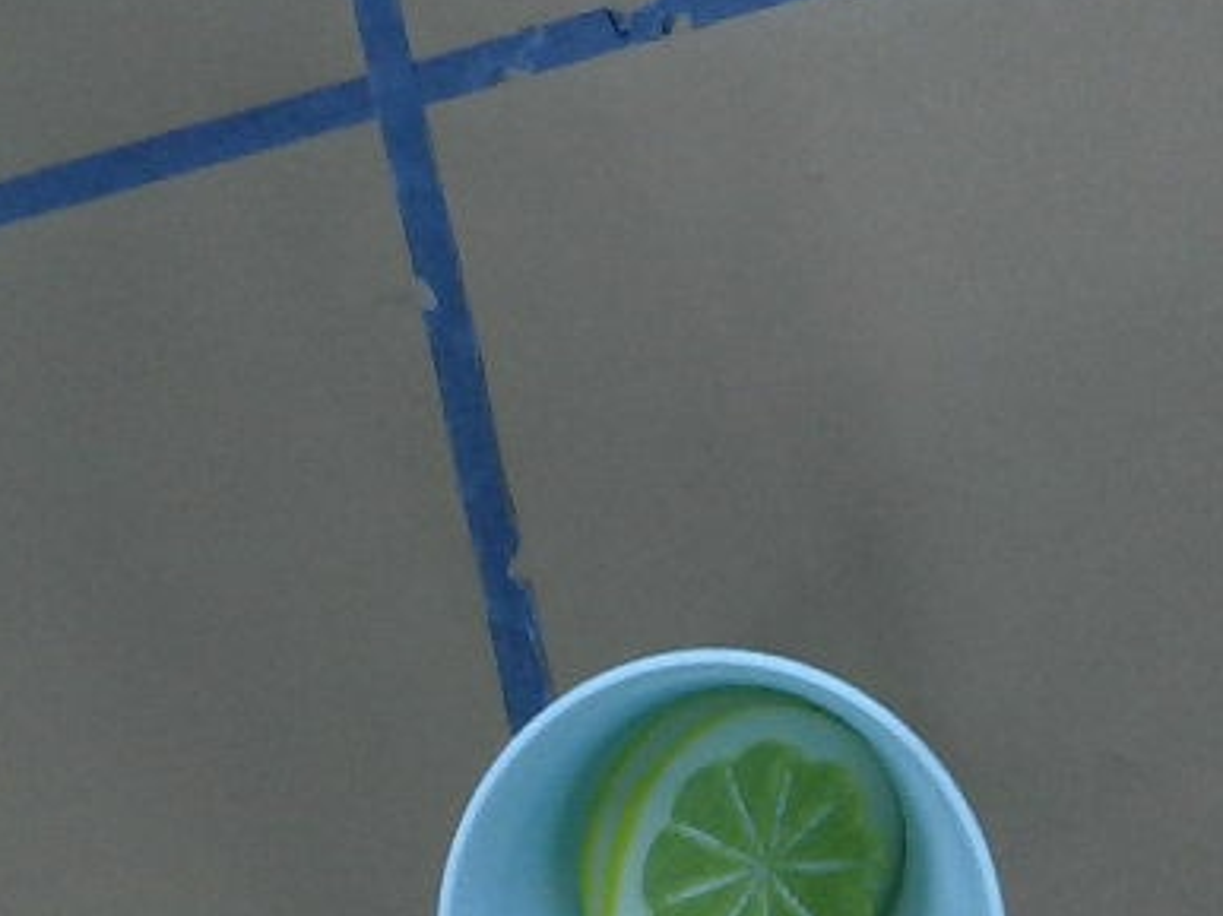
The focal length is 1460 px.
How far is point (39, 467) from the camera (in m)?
0.32
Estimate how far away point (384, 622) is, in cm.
30.5
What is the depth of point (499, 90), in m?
0.32
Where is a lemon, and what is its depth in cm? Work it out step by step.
Location: (742, 844)
Edges: (581, 857), (901, 857)
Span in pixels = 901 − 581 = 320 px
True span ≈ 5.6 cm
Depth = focal length × true span / span in pixels = 1460 × 5.6 / 320 = 25.5 cm
